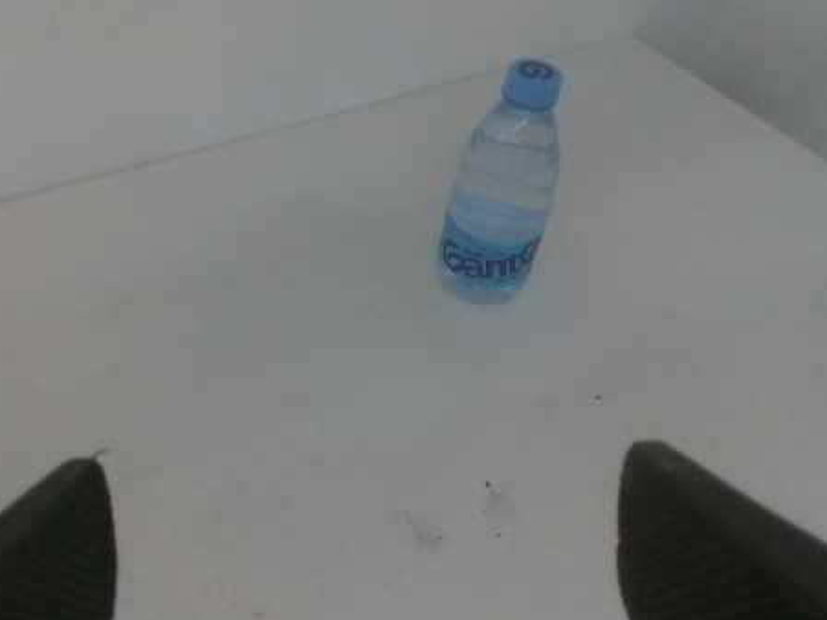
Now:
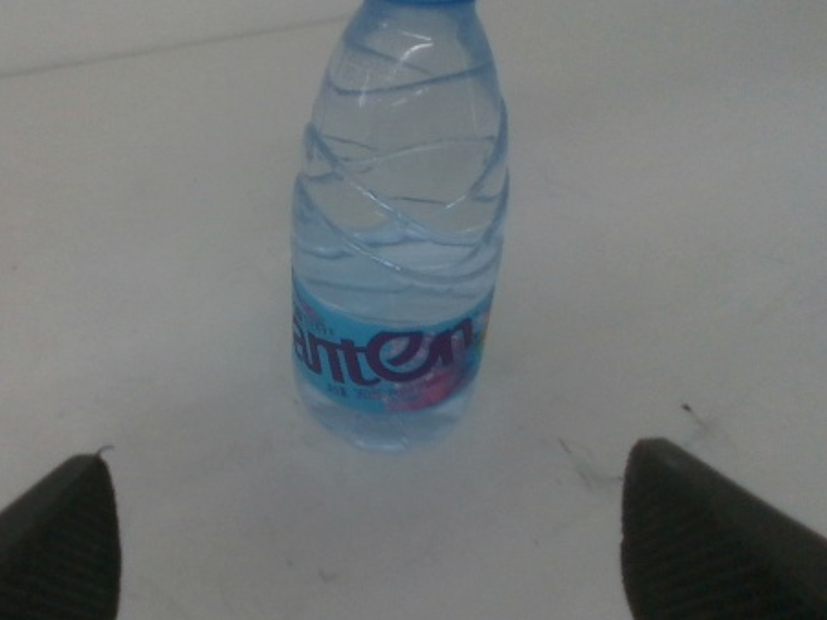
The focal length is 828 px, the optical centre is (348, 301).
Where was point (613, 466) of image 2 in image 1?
[437, 530]
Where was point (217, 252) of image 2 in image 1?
[177, 368]
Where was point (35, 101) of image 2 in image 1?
[25, 227]
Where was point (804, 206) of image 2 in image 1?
[592, 314]
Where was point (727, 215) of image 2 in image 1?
[537, 324]
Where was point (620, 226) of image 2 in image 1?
[463, 336]
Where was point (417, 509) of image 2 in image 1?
[314, 565]
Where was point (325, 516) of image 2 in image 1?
[256, 573]
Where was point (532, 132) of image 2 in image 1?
[407, 249]
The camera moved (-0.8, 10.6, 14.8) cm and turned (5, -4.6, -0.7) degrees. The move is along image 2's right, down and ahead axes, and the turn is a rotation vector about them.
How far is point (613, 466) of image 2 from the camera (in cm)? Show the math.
Same point in image 1: (437, 530)
Lens distortion: small
Corrected for the turn = (437, 530) rotated by (-5, 4.6, 0.7) degrees = (505, 615)
Parallax in y = 615 - 466 = 149 px
Pixels from centre = 615 - 301 = 314 px
Depth = (focal length * move down - pixels from centre * move ahead) / parallax = (828 * 10.6 - 314 * 14.8) / 149 = (8776.8 - 4647.2) / 149 = 4129.6 / 149 = 27.7 cm
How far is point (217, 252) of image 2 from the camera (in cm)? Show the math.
Same point in image 1: (177, 368)
Lens distortion: small
Corrected for the turn = (177, 368) rotated by (-5, 4.6, 0.7) degrees = (243, 438)
Parallax in y = 438 - 252 = 186 px
Pixels from centre = 438 - 301 = 137 px
Depth = (focal length * move down - pixels from centre * move ahead) / parallax = (828 * 10.6 - 137 * 14.8) / 186 = (8776.8 - 2027.6) / 186 = 6749.2 / 186 = 36.3 cm
